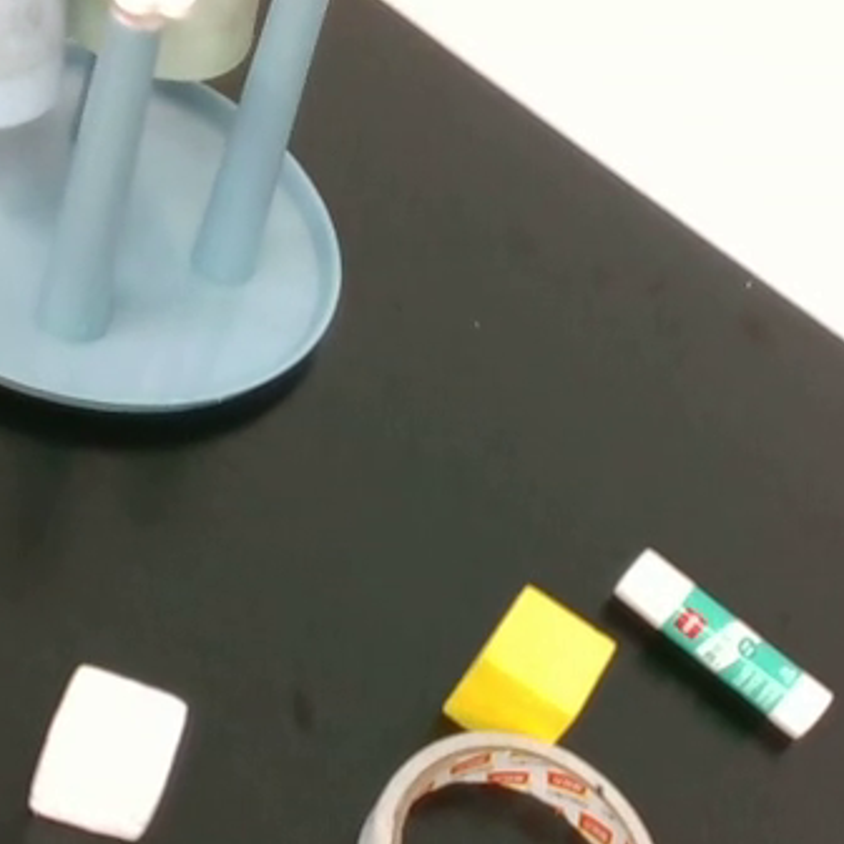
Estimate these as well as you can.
the glue stick near (724, 644) z distance from camera: 53.7 centimeters.
the yellow cube near (528, 669) width, estimated: 3.7 centimeters.
the yellow cube near (528, 669) z-depth: 47.3 centimeters.
d(the yellow cube near (528, 669), the white cube near (109, 754)): 13.4 centimeters.
